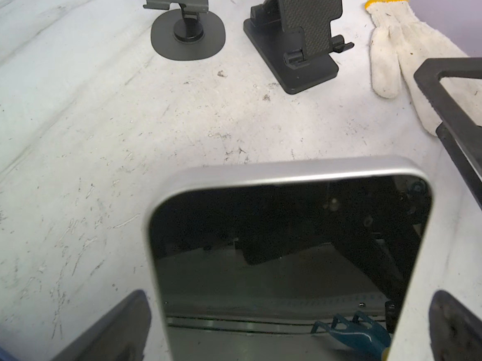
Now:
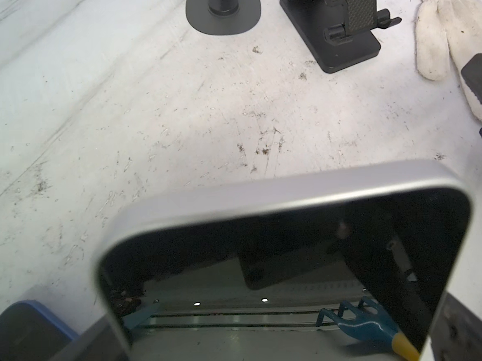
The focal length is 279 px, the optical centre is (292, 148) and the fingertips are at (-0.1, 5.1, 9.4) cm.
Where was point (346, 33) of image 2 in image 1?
[304, 58]
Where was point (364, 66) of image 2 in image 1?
[324, 87]
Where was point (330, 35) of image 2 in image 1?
[289, 59]
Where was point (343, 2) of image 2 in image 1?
[300, 29]
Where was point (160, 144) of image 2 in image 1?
[124, 168]
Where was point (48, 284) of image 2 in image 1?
[1, 321]
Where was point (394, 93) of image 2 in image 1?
[352, 111]
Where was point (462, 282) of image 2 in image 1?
[420, 283]
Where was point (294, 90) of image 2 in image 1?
[258, 111]
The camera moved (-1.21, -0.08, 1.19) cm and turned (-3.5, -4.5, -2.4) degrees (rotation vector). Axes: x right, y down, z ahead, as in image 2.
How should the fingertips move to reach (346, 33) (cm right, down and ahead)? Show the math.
Same point in image 1: (304, 58)
Lens distortion: small
With the camera's turn undone = (304, 58) rotated by (3.5, 4.5, 2.4) degrees = (331, 39)
Parallax in x = 331 - 346 = -15 px
Pixels from centre = 331 - 292 = 39 px
Depth = (focal length * move right - pixels from centre * move ahead) / parallax = (279 * (-1.21) - 39 * 1.19) / (-15) = (-337.59 - 46.41) / (-15) = -384 / (-15) = 25.6 cm
Right of the camera ~ 4.9 cm
Down from the camera ~ -9.9 cm
From the fingertips = (right, down, depth) - fingertips = (4.9, -9.9, 25.6) - (-0.1, 5.1, 9.4) = (5.0, -15.0, 16.2) cm
Between the fingers? no
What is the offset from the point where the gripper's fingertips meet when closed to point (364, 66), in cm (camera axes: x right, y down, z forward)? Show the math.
Same point in image 1: (324, 87)
Lens distortion: small
With the camera's turn undone = (324, 87) rotated by (3.5, 4.5, 2.4) degrees = (350, 70)
Parallax in x = 350 - 364 = -14 px
Pixels from centre = 350 - 292 = 58 px
Depth = (focal length * move right - pixels from centre * move ahead) / parallax = (279 * (-1.21) - 58 * 1.19) / (-14) = (-337.59 - 69.02) / (-14) = -406.61 / (-14) = 29.0 cm
Right of the camera ~ 7.5 cm
Down from the camera ~ -8.0 cm
From the fingertips = (right, down, depth) - fingertips = (7.5, -8.0, 29.0) - (-0.1, 5.1, 9.4) = (7.6, -13.1, 19.6) cm
Between the fingers? no
